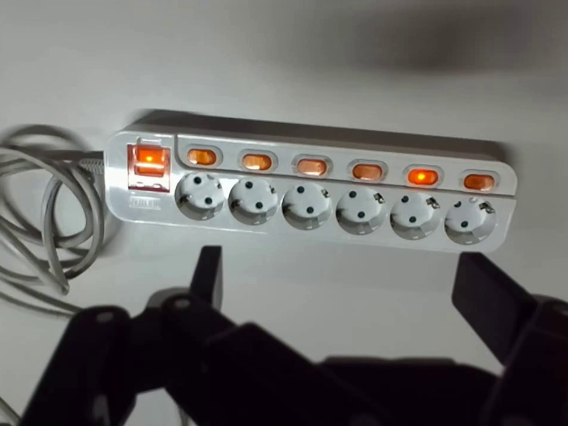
d(the black bars seen at (269, 367), the surface at (271, 294))	31.6 cm
d(the surface at (71, 308), the surface at (113, 118))	18.6 cm
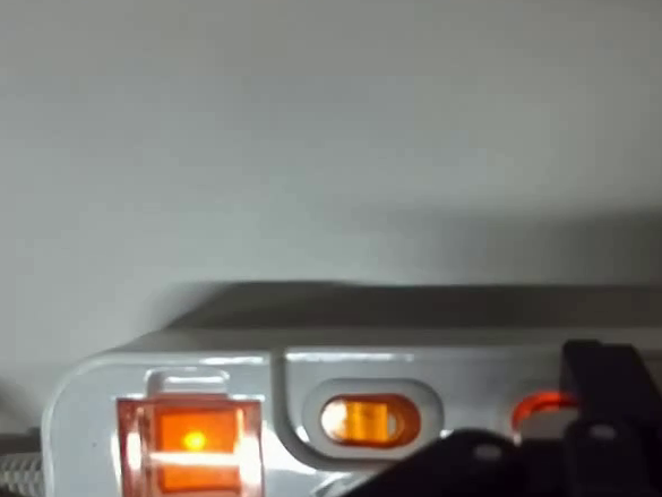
d(the main switch seen at (195, 461), the end switch seen at (372, 421))	3.9 cm
d(the surface at (449, 410), the surface at (323, 380))	2.7 cm
